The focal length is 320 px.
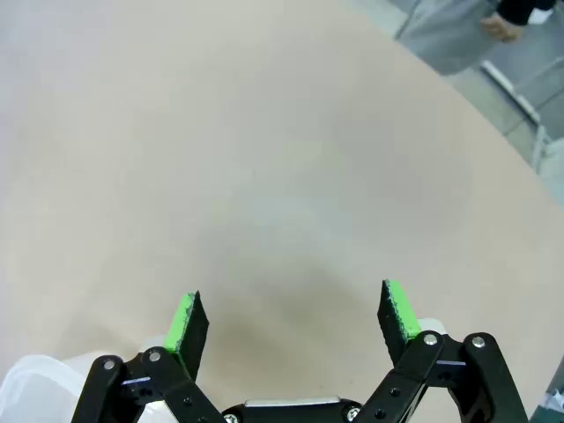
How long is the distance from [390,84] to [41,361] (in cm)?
34.3

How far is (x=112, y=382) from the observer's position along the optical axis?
80mm

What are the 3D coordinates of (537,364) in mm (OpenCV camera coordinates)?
(309, 177, 266)

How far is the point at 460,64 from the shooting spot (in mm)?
775

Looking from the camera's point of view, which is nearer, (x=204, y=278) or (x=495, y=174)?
(x=204, y=278)

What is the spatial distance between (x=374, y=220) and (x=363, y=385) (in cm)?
14.0

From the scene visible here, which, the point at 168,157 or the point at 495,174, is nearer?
the point at 168,157

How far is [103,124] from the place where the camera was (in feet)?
0.761

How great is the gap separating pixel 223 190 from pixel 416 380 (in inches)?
7.66

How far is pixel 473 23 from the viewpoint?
60.4 centimetres

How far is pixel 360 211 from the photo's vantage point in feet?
0.828

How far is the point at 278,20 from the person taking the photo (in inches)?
10.32

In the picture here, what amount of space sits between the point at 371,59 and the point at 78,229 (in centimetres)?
29.9

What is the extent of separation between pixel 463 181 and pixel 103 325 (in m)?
0.340

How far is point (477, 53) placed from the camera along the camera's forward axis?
69.5 cm

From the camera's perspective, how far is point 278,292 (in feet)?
0.779

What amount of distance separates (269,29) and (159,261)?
0.224 m

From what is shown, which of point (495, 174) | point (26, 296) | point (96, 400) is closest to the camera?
point (96, 400)

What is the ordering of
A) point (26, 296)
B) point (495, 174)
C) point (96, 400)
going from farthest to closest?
1. point (495, 174)
2. point (26, 296)
3. point (96, 400)

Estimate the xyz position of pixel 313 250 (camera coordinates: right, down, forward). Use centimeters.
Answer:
(2.4, 2.5, 24.4)

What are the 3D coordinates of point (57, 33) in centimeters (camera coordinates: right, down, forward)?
(-23.4, -19.2, 23.2)

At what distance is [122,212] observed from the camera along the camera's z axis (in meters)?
0.228
